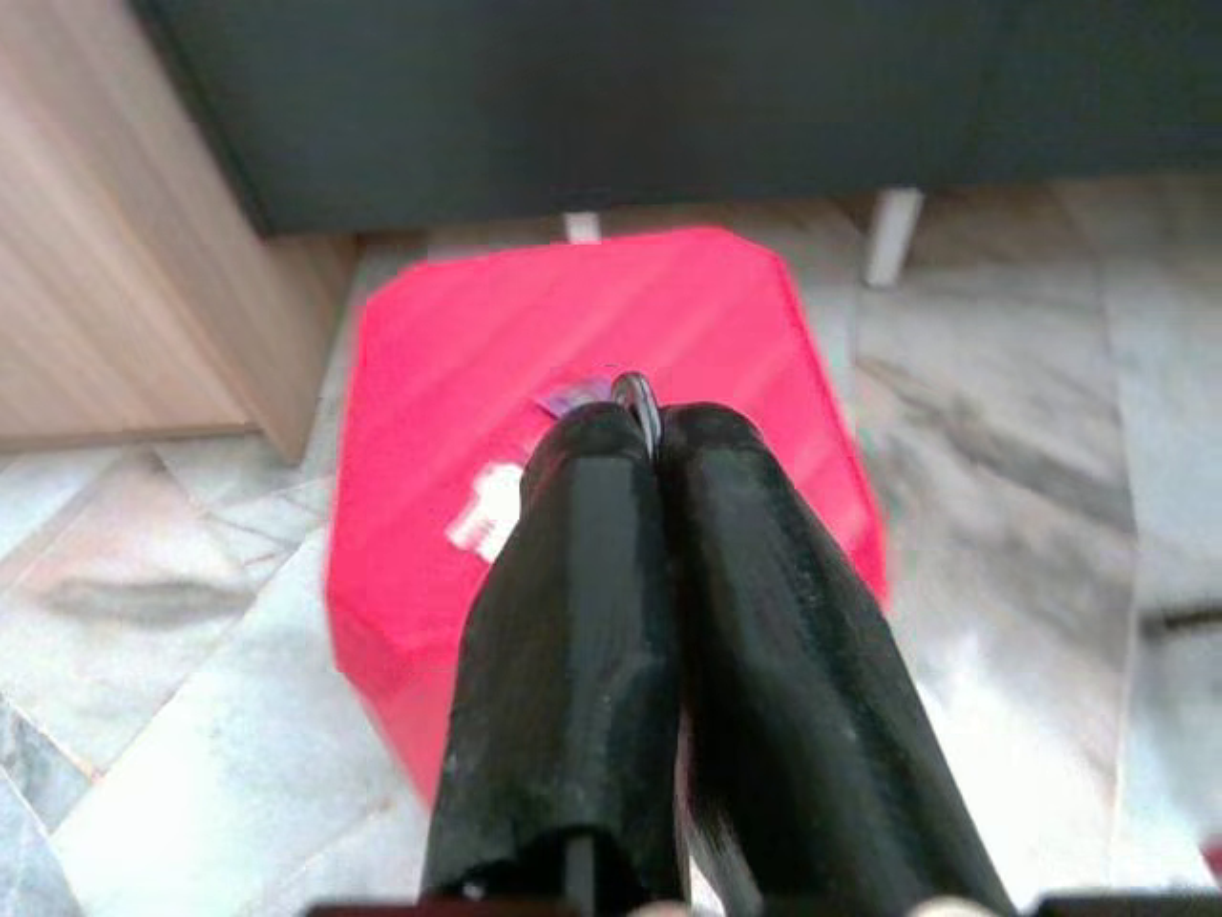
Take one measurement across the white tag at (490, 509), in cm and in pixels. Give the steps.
True size ≈ 4.8 cm
Edges: (468, 550), (516, 464)
Apparent size = √((516 − 468)² + (550 − 464)²) = 98 px
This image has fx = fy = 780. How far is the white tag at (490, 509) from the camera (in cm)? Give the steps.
Distance = focal length × true size ÷ apparent size = 780 × 4.8 ÷ 98 = 38.2 cm
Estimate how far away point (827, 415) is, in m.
0.38
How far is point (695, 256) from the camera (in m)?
0.47
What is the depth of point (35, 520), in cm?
93.7
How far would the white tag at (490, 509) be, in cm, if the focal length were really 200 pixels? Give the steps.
Distance = focal length × true size ÷ apparent size = 200 × 4.8 ÷ 98 = 9.8 cm
